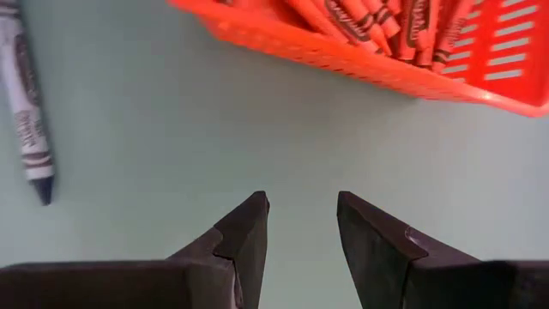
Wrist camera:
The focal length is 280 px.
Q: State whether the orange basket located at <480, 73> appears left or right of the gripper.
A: Right
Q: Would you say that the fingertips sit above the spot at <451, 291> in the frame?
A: Yes
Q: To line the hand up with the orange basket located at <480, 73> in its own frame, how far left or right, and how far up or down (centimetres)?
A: Right: 9 cm / up: 5 cm
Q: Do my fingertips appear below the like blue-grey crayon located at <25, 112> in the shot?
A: Yes
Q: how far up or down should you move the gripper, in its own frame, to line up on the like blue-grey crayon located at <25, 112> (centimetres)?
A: Up: 3 cm
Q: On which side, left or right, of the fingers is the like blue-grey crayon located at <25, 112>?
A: Left
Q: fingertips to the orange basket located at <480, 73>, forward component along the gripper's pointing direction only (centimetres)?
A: 5 cm
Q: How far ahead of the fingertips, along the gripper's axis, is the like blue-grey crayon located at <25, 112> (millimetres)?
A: 17 mm
